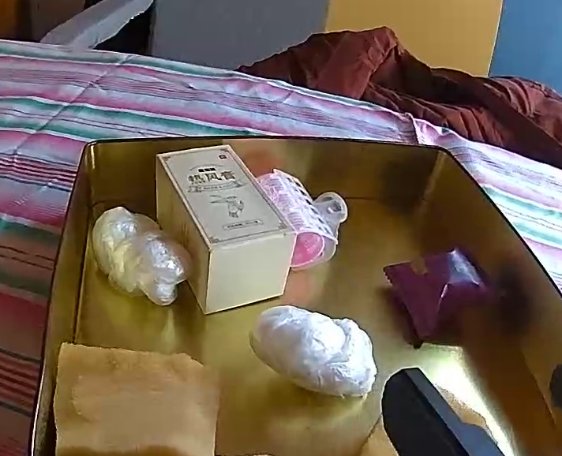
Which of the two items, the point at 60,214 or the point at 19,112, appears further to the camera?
the point at 19,112

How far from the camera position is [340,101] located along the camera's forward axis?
1.793 feet

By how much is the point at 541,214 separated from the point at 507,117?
236 millimetres

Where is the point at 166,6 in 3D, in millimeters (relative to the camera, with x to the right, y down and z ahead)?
(-235, -489, 968)

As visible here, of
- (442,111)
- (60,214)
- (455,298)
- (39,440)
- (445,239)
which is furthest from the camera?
(442,111)

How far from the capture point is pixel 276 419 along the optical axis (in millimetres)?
228

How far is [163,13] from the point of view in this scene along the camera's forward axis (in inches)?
38.39

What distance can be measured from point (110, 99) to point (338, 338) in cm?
35.8

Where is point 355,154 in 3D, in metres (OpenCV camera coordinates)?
(0.057, -0.054, 0.359)

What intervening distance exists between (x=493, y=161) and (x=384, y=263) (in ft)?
0.85

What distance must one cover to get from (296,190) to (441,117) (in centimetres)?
35.7

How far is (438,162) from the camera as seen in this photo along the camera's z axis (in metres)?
0.37

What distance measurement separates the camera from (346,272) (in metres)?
0.32

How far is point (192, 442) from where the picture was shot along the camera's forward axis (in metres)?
0.17

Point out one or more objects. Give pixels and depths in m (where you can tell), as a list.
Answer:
- gold tin tray (343, 240)
- purple packet (438, 287): 0.285 m
- cream box (225, 228): 0.254 m
- pink roller (300, 208)

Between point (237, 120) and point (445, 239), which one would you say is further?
point (237, 120)

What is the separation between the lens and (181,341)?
0.834ft

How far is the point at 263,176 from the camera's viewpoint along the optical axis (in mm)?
330
